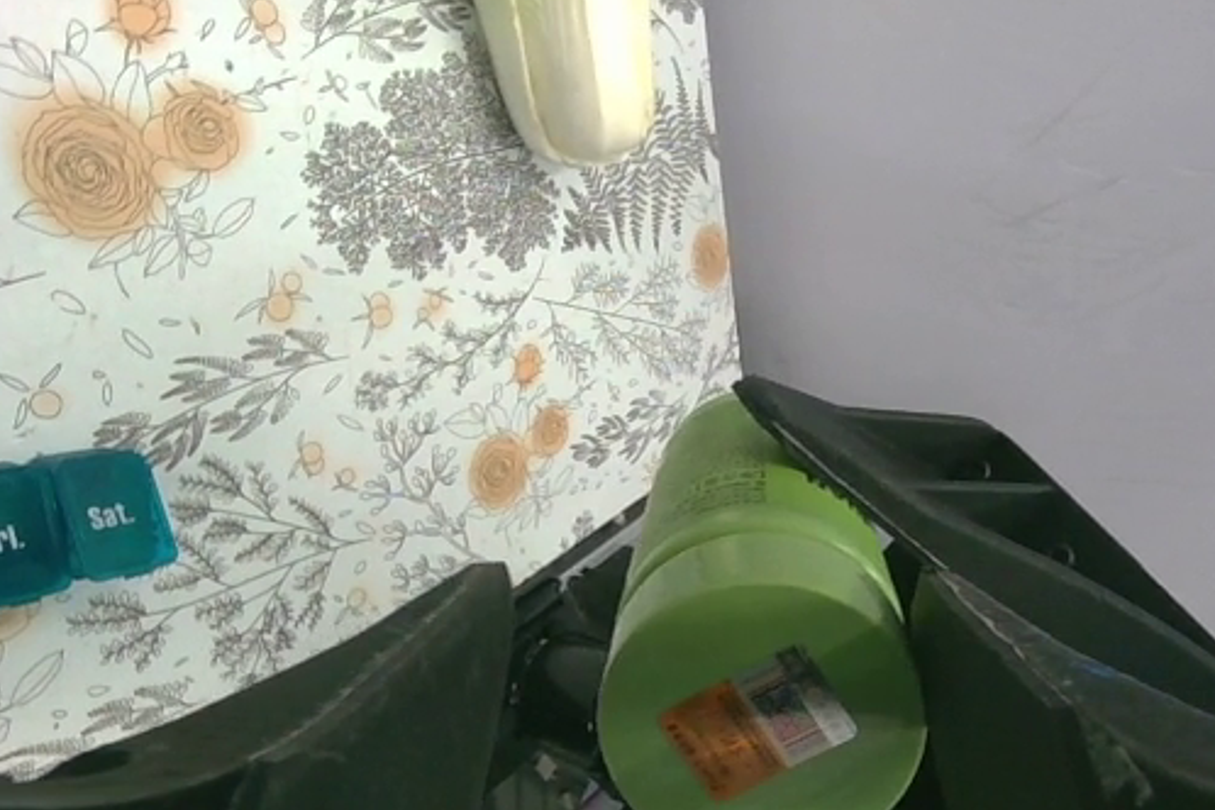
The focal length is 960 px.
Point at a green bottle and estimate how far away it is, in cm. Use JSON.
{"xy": [764, 735], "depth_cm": 14.2}
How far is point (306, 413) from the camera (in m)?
0.38
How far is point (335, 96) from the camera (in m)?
0.37
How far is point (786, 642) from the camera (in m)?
0.14
